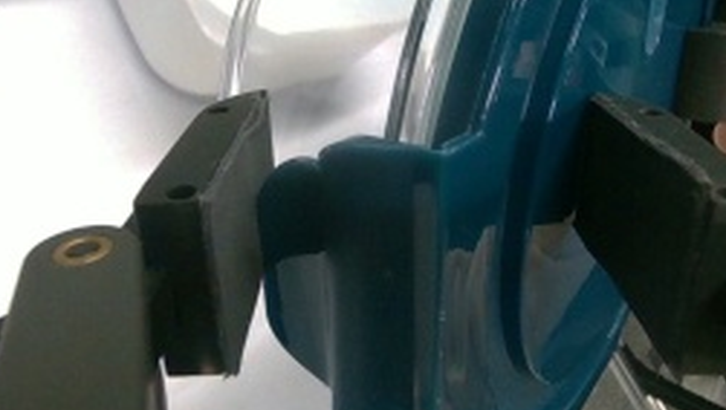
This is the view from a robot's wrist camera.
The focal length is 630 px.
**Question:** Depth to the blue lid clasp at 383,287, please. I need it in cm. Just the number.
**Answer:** 8.9

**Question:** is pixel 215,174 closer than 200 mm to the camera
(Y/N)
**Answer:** Y.

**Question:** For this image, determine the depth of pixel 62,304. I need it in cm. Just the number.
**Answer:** 6.7

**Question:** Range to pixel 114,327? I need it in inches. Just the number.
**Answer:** 2.5

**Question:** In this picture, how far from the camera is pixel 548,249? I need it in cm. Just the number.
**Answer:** 11.4

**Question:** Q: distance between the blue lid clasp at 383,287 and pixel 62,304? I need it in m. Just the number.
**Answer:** 0.040

